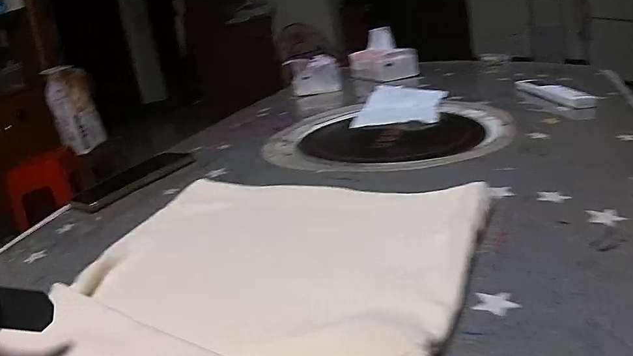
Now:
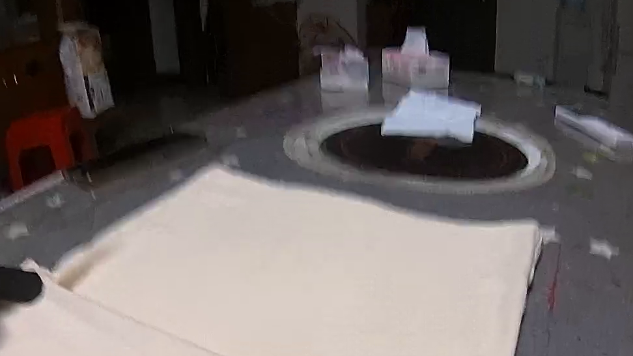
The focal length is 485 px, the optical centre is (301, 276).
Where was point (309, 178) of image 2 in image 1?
[286, 176]
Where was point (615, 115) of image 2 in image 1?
[580, 79]
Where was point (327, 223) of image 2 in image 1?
[301, 209]
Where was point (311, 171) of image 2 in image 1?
[289, 170]
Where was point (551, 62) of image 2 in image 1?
[526, 38]
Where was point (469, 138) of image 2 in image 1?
[433, 120]
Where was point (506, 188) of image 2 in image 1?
[465, 158]
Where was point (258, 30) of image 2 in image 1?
[237, 48]
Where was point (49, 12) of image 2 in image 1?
[31, 58]
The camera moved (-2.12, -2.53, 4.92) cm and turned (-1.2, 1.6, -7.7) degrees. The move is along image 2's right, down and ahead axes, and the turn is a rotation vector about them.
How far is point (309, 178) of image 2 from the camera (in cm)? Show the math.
Match in image 1: (286, 176)
Lens distortion: small
Corrected for the turn = (286, 176) rotated by (1.2, -1.6, 7.7) degrees = (287, 163)
Disparity in x = 287 − 309 = -22 px
Pixels from centre = 287 − 301 = -14 px
Depth = (focal length × move right − pixels from centre × move ahead) / disparity = (485 × (-2.12) − (-14) × 4.92) / (-22) = (-1028.2 − (-68.88)) / (-22) = -959.32 / (-22) = 43.6 cm
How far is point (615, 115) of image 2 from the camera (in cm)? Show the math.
Match in image 1: (580, 79)
Lens distortion: too large to triangulate
Estimated depth ≈ 70.7 cm
